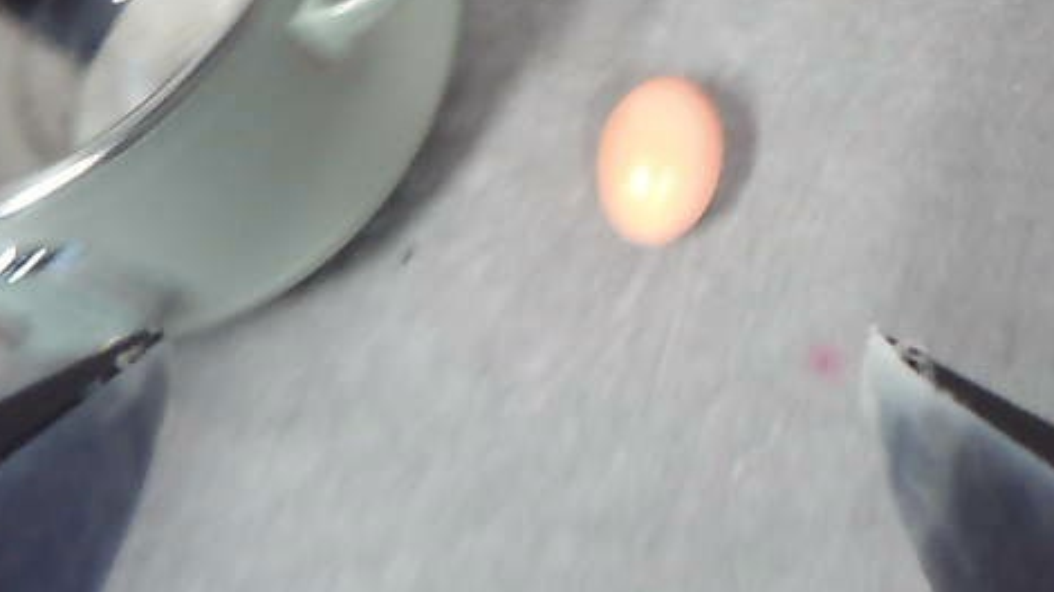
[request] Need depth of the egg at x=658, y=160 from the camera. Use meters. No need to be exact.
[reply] From the viewpoint of this photo, the egg at x=658, y=160 is 0.34 meters away.
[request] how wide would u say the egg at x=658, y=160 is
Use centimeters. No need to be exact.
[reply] The width of the egg at x=658, y=160 is 4 centimeters.
